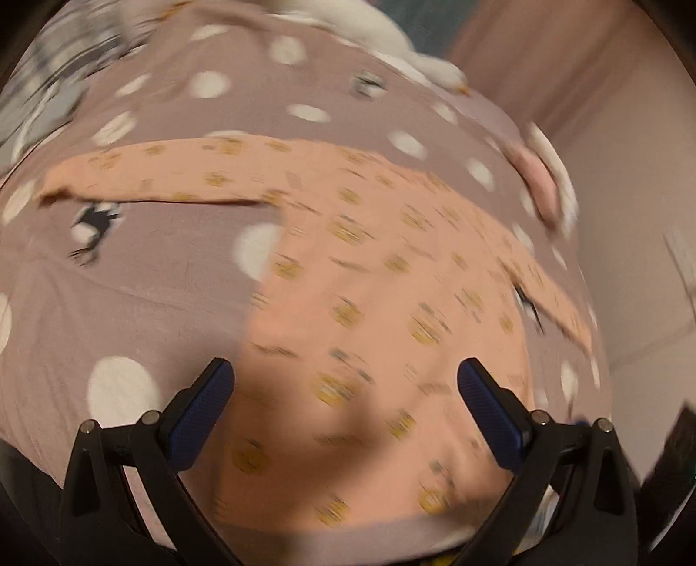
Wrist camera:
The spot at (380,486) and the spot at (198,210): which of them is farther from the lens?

The spot at (198,210) is farther.

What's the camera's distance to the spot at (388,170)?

It's roughly 36.8 cm from the lens.

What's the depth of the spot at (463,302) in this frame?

It's roughly 28.3 cm from the lens.

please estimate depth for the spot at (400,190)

Around 35.2 cm.

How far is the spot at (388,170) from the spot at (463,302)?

About 22.0 cm, straight-line.

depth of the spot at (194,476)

The camera is 11.4 cm from the spot at (194,476).

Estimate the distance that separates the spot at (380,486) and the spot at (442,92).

About 103.0 cm.

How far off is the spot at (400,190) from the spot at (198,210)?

26.1 cm

